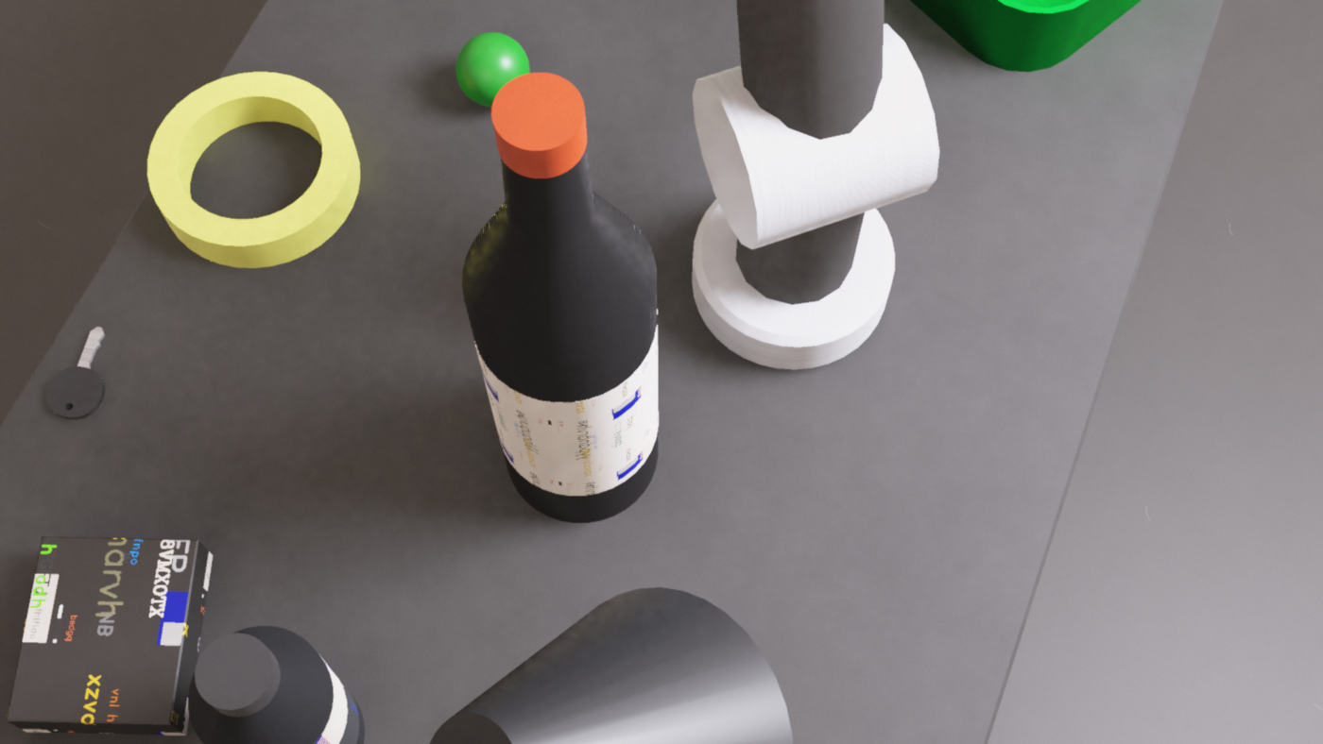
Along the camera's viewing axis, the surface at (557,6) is 890mm out.
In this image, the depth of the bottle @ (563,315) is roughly 576mm.
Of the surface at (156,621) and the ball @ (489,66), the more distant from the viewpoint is the ball @ (489,66).
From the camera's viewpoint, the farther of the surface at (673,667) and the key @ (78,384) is the key @ (78,384).
